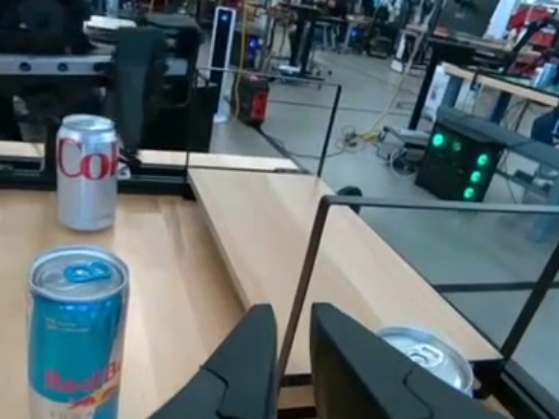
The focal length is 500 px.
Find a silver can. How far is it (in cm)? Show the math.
Position in the image: (415, 342)
Opposite edges: (391, 326), (473, 381)
Size in pixels = √((473 − 391)² + (381 − 326)²) = 99 px
Real size ≈ 4.9 cm
Depth = focal length × real size ÷ size in pixels = 500 × 4.9 ÷ 99 = 24.7 cm
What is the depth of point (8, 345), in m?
0.391
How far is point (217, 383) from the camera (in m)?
0.070
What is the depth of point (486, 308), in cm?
222.4
